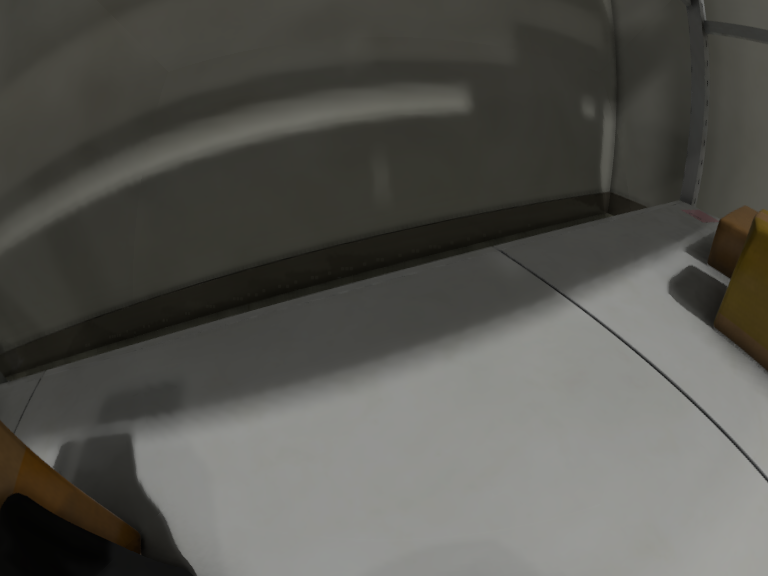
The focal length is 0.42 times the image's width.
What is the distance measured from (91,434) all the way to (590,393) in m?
0.412

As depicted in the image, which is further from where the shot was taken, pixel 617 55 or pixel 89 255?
pixel 617 55

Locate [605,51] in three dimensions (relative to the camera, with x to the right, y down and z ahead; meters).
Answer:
(0.768, -0.820, 0.700)

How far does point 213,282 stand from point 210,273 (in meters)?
0.023

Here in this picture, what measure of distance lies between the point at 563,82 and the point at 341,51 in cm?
67.3

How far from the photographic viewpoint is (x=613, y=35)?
672 mm

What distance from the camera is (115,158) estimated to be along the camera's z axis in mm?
476

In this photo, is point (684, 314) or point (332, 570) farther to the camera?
point (684, 314)

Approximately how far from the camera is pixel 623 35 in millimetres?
639

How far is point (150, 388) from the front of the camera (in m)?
0.229

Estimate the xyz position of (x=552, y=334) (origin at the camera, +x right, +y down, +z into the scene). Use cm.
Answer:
(14.2, 3.9, 24.3)

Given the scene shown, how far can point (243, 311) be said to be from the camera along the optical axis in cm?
72.2

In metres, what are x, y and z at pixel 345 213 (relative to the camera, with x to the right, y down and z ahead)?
(-0.090, -0.175, 0.733)

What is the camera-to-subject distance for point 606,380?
0.191m

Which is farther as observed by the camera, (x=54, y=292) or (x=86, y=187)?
(x=54, y=292)

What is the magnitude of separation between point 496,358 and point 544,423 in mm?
67

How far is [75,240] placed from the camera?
50.7 centimetres

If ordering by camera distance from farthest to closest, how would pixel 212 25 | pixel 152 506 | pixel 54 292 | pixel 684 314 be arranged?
1. pixel 54 292
2. pixel 212 25
3. pixel 684 314
4. pixel 152 506

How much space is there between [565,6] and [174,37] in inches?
41.61

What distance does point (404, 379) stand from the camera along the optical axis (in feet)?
0.739

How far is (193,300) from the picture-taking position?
2.264 feet

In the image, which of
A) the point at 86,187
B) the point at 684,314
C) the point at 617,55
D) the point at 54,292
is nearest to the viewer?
the point at 684,314

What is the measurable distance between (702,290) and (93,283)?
116.5 cm
